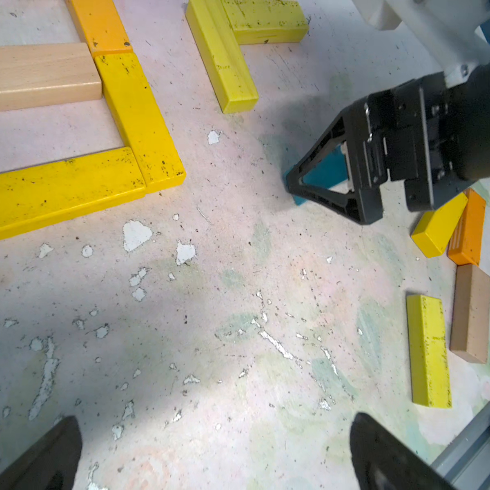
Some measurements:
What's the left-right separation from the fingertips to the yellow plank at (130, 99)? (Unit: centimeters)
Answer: Roughly 5.7 cm left.
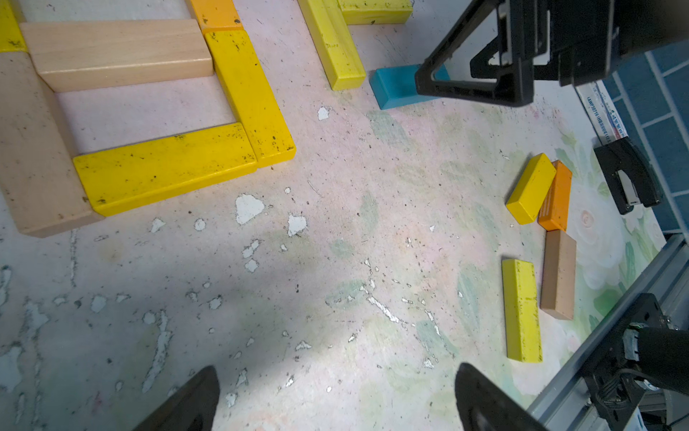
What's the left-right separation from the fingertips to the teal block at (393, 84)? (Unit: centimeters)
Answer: Roughly 5.0 cm right.
